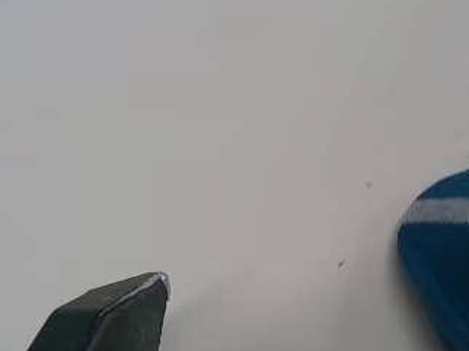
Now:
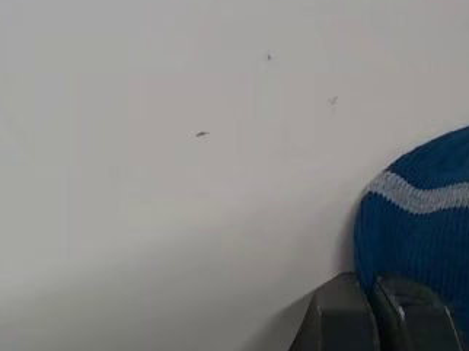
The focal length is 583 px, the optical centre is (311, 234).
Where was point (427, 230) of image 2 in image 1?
moved
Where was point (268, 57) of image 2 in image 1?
[362, 190]
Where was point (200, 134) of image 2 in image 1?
[332, 271]
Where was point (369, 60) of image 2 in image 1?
[439, 167]
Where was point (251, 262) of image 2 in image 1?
out of view
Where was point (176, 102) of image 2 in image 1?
[307, 250]
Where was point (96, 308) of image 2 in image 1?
out of view
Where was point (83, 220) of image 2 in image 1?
out of view
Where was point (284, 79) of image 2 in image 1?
[380, 205]
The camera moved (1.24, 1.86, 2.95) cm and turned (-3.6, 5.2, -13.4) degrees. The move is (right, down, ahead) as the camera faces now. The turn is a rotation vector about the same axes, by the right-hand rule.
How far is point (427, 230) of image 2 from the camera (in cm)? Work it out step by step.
In image 1: it moved, so can't triangulate
Depth by eye ≈ 10.4 cm
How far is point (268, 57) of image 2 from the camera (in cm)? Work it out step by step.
In image 1: (362, 190)
Lens distortion: small
Corrected for the turn = (362, 190) rotated by (3.6, -5.2, 13.4) degrees = (323, 160)
Shift in y = 160 - 57 = 103 px
Pixels from centre = 160 - 234 = -74 px
Depth = (focal length × move down - pixels from centre × move ahead) / shift = (583 × 1.86 - (-74) × 2.95) / 103 = (1084.38 - (-218.3)) / 103 = 1302.68 / 103 = 12.6 cm
